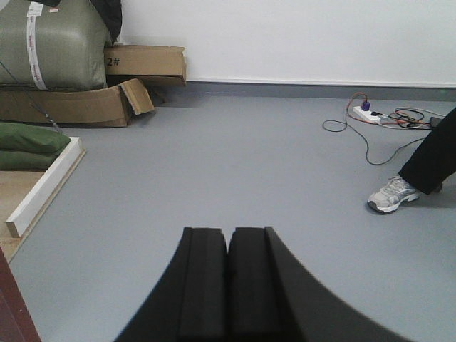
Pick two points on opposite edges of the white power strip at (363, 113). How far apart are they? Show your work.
Physical span ≈ 19.3 cm
Endpoints: (353, 109), (379, 121)
Span in the image = sqrt((379 - 353)^2 + (121 - 109)^2) = 29 px
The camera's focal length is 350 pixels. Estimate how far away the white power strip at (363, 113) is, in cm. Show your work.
Distance = focal length * physical span / span in the image = 350 * 19.3 / 29 = 232.9 cm
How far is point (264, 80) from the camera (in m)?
2.593
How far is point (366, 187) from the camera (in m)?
1.715
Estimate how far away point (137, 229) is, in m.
1.432
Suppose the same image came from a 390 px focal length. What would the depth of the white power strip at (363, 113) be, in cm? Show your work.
Distance = focal length * physical span / span in the image = 390 * 19.3 / 29 = 259.6 cm
